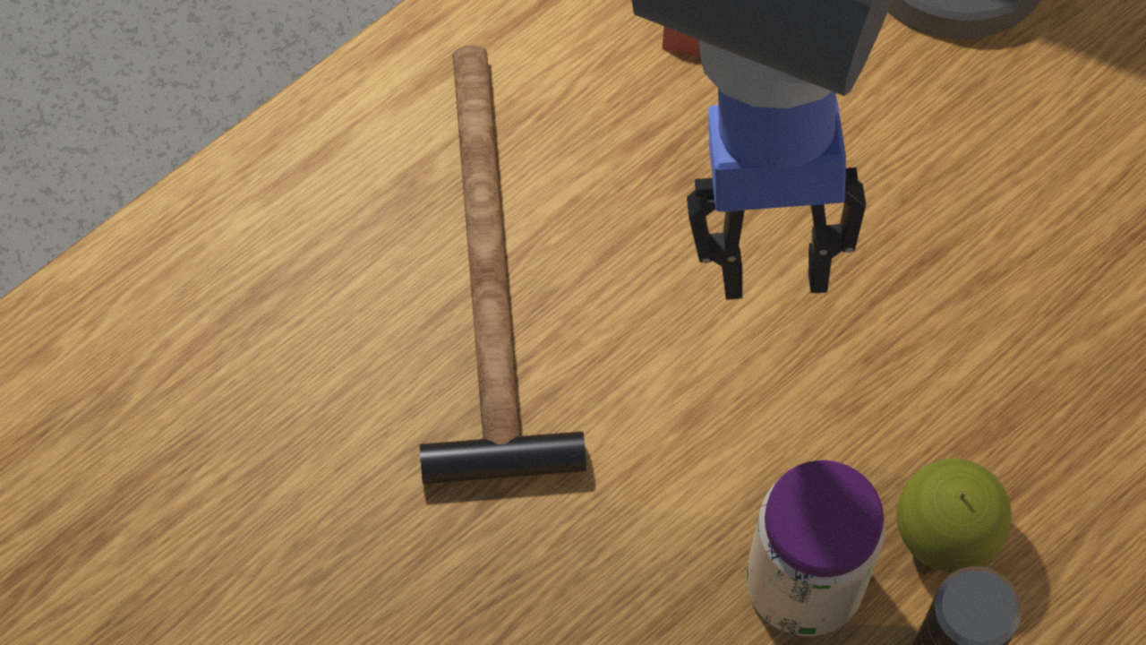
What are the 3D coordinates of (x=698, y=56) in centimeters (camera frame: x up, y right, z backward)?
(19.2, 9.1, -187.2)

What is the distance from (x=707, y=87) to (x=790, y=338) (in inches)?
7.98

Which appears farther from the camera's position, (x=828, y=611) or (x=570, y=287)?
(x=570, y=287)

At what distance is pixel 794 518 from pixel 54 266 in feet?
1.848

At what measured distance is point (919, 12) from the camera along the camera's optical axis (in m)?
1.858

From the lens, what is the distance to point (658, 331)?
5.862 ft

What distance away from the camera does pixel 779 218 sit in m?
1.822

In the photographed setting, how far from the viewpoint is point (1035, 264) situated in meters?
1.810

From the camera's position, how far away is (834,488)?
1.598m

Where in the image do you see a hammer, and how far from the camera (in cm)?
(491, 312), 176.3 cm

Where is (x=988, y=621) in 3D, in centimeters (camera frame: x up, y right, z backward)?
(-18.1, 25.2, -156.8)

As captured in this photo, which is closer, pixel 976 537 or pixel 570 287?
pixel 976 537

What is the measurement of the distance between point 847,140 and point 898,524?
0.993 feet

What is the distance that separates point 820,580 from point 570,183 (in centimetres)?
38.3

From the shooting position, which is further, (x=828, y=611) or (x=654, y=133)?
(x=654, y=133)

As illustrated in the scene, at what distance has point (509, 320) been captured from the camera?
1.774m

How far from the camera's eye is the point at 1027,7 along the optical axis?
186.7cm

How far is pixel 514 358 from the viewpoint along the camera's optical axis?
1778mm
